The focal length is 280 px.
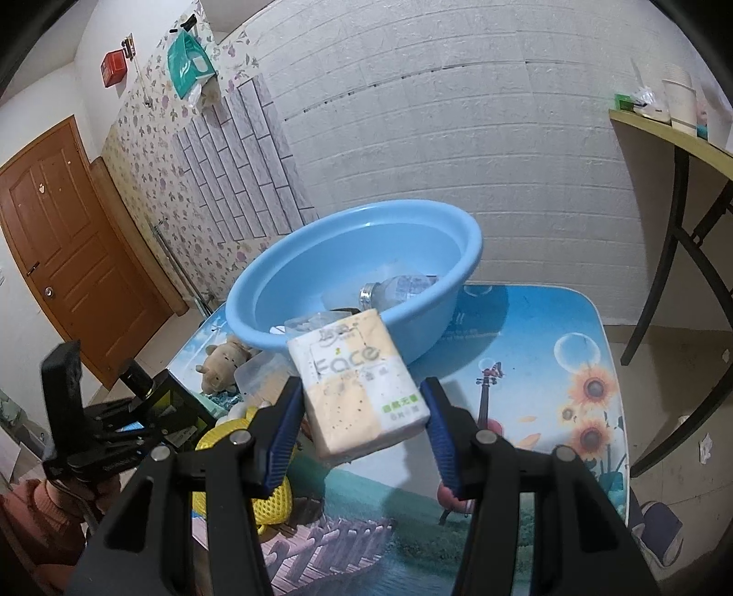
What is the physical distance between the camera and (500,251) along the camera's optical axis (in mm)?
722

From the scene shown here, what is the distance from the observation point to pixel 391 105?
1.848ft

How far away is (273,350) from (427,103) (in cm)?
66.0

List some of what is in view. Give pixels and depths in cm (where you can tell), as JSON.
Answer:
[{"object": "tissue pack", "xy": [360, 383], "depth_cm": 11.3}, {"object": "worktop", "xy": [541, 367], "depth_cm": 20.7}, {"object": "clear bottle", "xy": [399, 289]}, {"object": "blue basin", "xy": [358, 271]}]

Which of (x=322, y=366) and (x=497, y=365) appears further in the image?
(x=497, y=365)

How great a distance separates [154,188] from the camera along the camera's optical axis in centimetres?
113.7

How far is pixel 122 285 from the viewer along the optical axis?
153.8 centimetres

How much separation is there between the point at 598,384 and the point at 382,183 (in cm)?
71.6

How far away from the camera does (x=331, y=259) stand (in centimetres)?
37.4

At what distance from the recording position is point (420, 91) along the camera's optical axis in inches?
20.14

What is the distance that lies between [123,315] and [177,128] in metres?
1.520

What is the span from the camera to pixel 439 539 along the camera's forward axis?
5.14 inches

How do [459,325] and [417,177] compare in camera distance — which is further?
[417,177]

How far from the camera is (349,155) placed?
2.327 feet

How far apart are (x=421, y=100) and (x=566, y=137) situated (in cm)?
35.9

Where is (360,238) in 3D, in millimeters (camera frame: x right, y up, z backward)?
(-5, 93, -368)

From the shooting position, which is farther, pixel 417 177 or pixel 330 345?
pixel 417 177

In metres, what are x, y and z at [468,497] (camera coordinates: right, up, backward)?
(0.029, -0.052, -0.061)
